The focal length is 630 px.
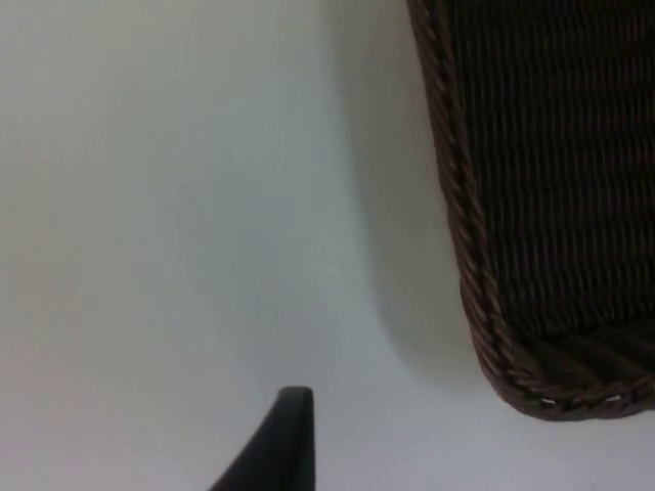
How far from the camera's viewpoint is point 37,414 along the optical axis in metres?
0.310

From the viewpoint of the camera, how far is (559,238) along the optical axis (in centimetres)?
34.2

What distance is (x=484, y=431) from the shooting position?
0.332 m

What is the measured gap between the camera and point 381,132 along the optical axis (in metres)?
0.357

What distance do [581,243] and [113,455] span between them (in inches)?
10.48

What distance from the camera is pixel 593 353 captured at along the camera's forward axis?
1.022ft

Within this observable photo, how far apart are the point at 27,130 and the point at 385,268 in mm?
204

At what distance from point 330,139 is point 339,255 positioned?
0.067m

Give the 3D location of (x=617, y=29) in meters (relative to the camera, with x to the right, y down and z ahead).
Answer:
(0.166, -0.132, 0.367)

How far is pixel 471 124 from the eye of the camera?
347mm

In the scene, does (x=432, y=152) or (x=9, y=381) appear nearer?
(x=9, y=381)

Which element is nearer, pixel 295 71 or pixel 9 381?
pixel 9 381

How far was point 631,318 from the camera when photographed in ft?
1.111

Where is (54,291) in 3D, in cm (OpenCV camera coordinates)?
(-14.1, 1.7, 32.2)

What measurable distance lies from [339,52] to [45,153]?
0.559 feet

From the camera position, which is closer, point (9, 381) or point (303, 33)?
point (9, 381)

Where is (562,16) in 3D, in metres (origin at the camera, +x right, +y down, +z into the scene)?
(0.133, -0.138, 0.365)

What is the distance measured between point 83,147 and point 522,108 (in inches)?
9.48

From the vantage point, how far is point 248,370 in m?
0.324

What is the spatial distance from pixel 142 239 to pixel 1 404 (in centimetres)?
10.4

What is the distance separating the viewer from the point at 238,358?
32.5 centimetres
